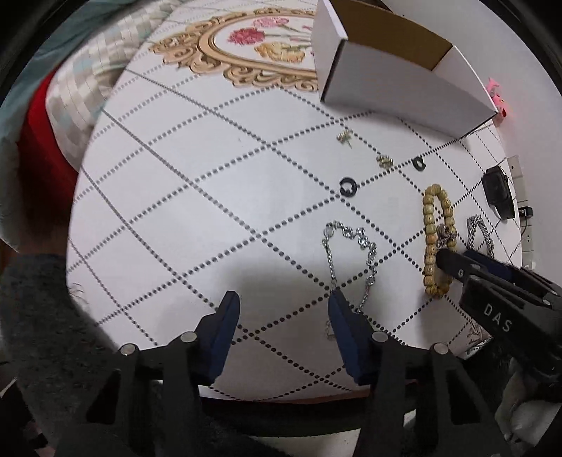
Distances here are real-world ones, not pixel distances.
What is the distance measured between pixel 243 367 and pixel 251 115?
0.190 meters

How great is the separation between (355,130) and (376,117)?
0.031 metres

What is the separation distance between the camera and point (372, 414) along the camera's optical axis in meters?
0.041

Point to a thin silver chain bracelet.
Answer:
(351, 253)

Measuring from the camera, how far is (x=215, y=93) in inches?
5.94

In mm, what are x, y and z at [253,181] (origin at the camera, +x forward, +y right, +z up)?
(145, -20, 40)

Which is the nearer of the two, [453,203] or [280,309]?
[280,309]

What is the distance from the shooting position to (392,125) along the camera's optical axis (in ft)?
0.526

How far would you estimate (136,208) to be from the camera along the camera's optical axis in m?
0.136

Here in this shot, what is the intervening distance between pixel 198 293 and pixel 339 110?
0.598 feet

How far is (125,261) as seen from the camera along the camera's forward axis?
0.131m

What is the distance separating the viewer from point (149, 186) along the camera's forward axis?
0.139 metres

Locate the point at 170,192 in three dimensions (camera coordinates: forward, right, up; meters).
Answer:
(0.140, -0.082, 0.034)

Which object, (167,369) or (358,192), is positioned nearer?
(167,369)

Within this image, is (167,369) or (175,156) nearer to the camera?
(167,369)

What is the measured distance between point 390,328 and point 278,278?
0.316ft

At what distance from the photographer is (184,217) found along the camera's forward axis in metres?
0.139

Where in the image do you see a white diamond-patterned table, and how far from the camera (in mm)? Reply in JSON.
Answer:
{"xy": [183, 197], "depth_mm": 140}

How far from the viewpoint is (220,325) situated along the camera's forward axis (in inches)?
3.36
